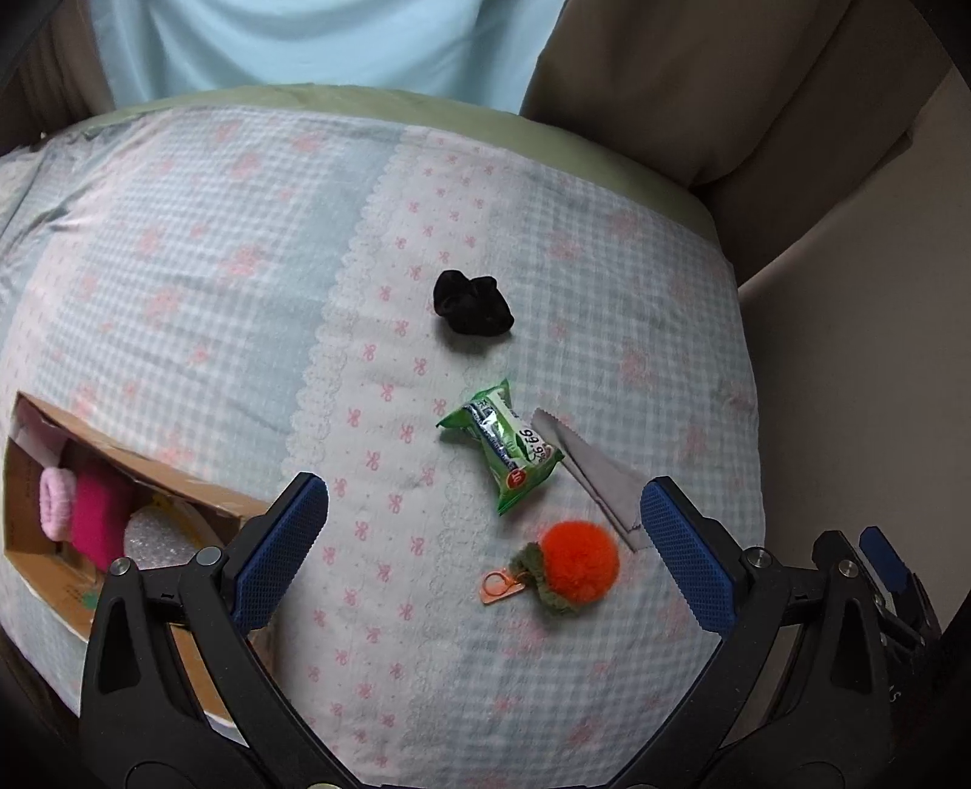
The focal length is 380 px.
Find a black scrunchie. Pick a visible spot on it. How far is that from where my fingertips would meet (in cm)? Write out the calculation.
Where the fingertips would meet: pixel (485, 470), depth ≈ 13.1 cm
Black scrunchie: pixel (474, 302), depth ≈ 32.2 cm
Ahead = object depth - fingertip depth = 32.2 - 13.1 = 19.1 cm
Right of the fingertips ≈ -1.0 cm
Down from the fingertips ≈ -9.6 cm
Total distance = √(ahead² + right² + down²) = √(19.1² + (-1.0)² + (-9.6)²) = 21.4 cm
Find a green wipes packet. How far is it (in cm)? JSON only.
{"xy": [507, 453], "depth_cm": 27.3}
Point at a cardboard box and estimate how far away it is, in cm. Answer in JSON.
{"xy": [182, 492], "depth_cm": 17.1}
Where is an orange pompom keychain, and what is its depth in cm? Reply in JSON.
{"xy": [574, 569], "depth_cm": 25.1}
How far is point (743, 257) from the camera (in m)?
0.606
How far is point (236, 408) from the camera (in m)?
0.284
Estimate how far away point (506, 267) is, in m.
0.387
